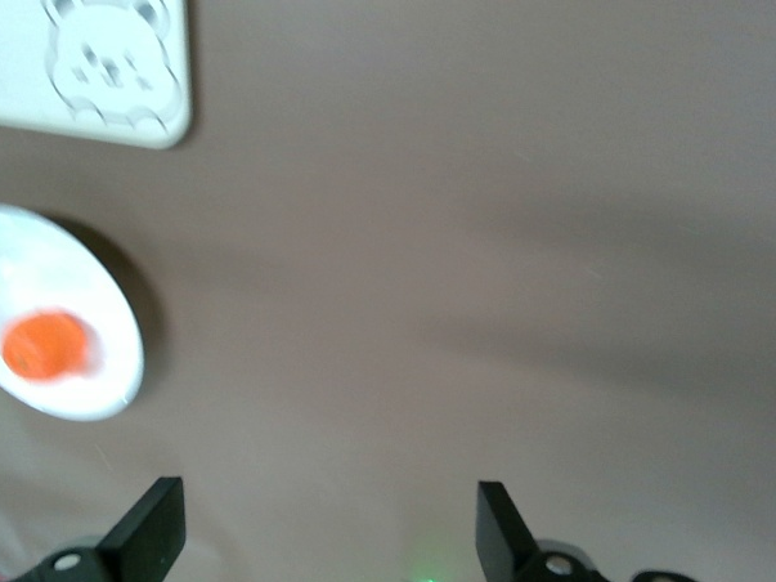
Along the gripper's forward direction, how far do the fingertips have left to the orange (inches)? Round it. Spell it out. Twelve inches.
